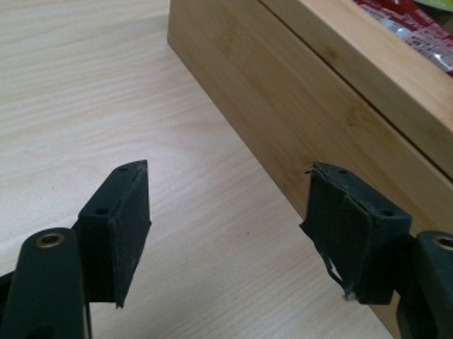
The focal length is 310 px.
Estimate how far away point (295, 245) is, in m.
0.16
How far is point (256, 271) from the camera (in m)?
0.15
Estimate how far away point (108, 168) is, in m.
0.16
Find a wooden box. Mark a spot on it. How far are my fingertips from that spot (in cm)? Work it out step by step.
Where the fingertips would meet: pixel (229, 189), depth: about 11.4 cm
Wooden box: pixel (327, 95), depth: about 12.3 cm
Ahead = object depth - fingertip depth = 12.3 - 11.4 = 0.9 cm
Right of the fingertips: about 4.0 cm
Down from the fingertips: about -3.7 cm
Straight-line distance = sqrt(ahead^2 + right^2 + down^2) = sqrt(0.9^2 + 4.0^2 + (-3.7)^2) = 5.5 cm
